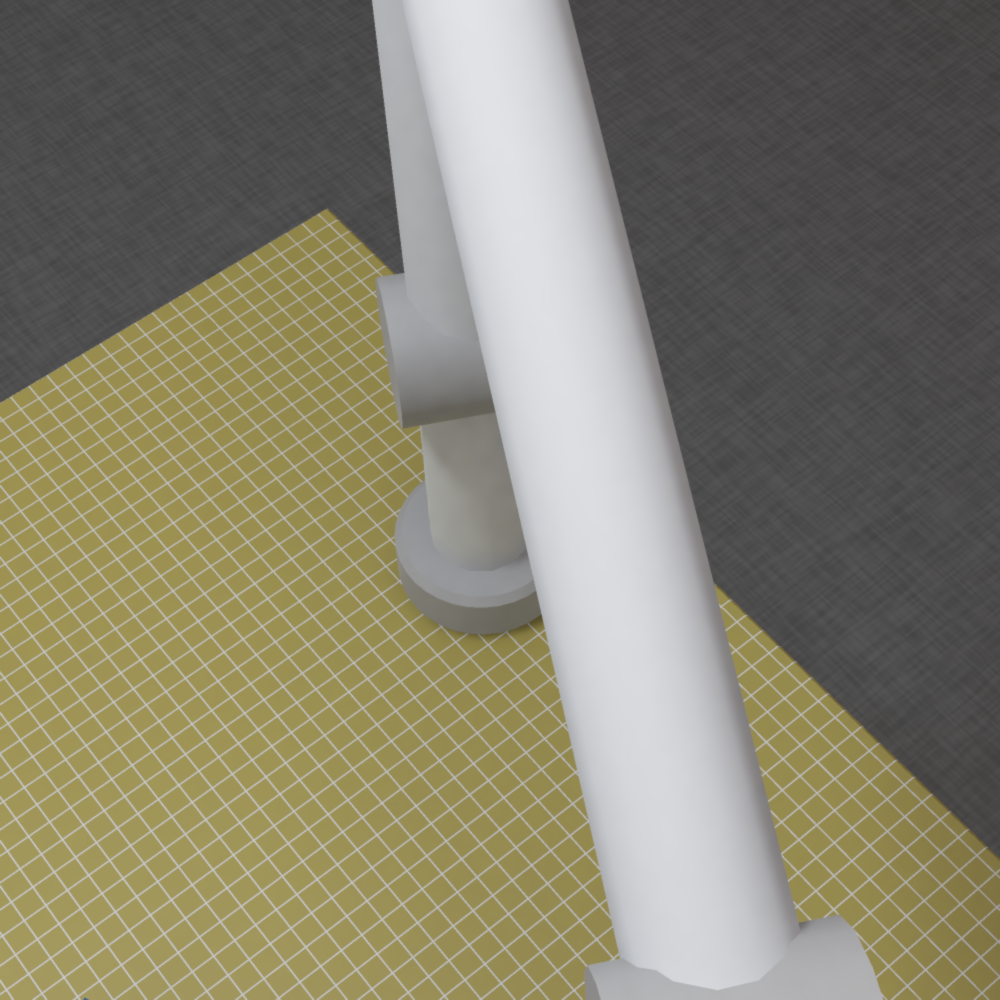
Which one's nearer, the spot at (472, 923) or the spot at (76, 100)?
The spot at (472, 923).
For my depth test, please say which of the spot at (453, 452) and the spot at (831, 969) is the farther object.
The spot at (453, 452).
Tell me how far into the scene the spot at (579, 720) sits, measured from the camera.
About 54.4cm.
